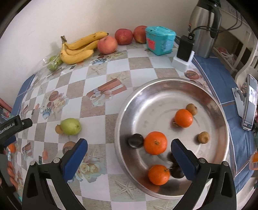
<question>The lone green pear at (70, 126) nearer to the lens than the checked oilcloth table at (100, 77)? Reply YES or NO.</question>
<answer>YES</answer>
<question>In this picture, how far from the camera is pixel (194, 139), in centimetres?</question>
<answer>16.4 cm</answer>
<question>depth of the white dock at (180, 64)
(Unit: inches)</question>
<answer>8.9 in</answer>
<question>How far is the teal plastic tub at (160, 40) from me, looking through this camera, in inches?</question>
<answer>8.9 in</answer>
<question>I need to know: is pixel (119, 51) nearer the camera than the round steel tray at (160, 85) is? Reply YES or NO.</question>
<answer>NO</answer>
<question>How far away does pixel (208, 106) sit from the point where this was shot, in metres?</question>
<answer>0.170 m</answer>
